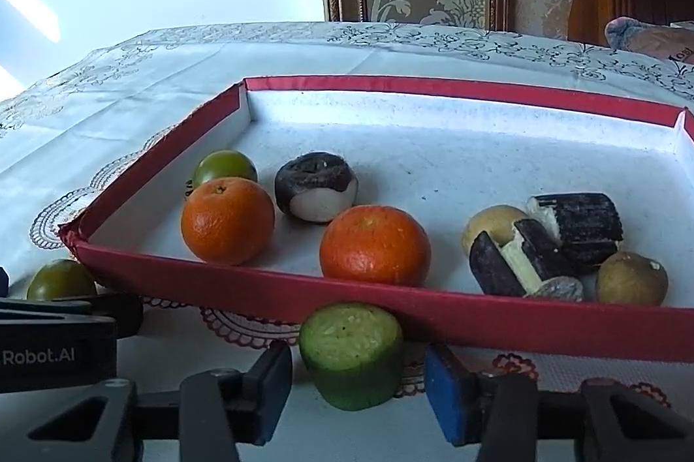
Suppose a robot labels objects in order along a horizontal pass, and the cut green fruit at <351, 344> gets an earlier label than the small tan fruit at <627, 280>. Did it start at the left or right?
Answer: Left.
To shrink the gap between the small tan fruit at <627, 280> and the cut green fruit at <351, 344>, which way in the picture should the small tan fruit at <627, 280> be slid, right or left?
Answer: Left.
